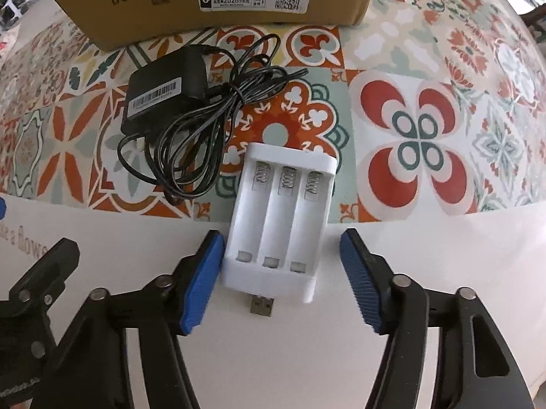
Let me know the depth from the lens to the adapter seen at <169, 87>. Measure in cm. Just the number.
11.1

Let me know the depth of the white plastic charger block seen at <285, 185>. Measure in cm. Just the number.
12.3

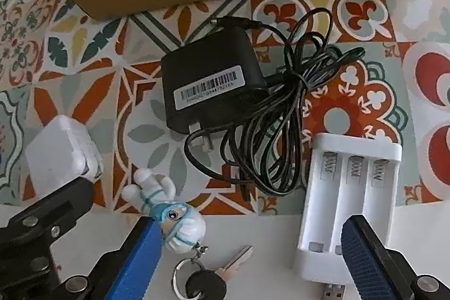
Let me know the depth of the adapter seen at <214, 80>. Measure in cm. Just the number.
15.4

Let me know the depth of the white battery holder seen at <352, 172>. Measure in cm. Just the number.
15.8

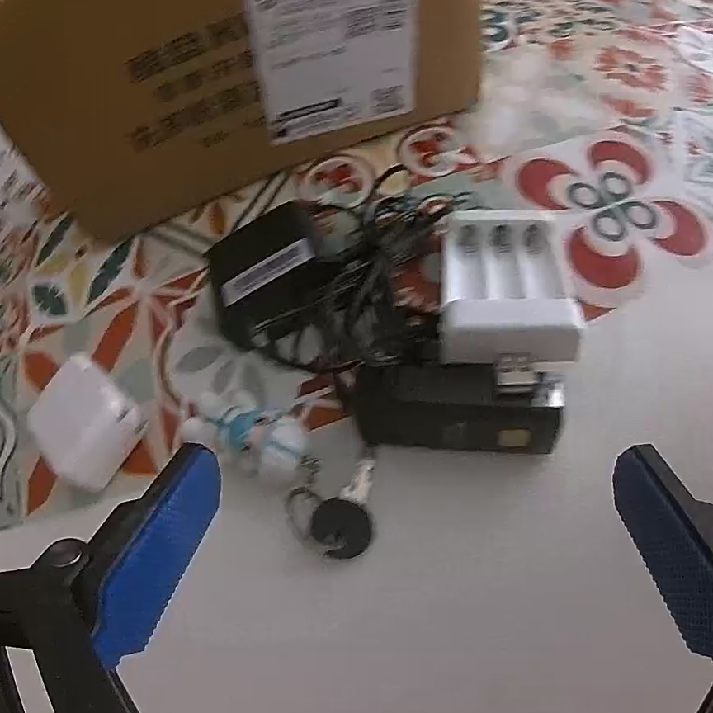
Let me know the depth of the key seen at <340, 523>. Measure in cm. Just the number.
16.3

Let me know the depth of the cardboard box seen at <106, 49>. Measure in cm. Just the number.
15.9

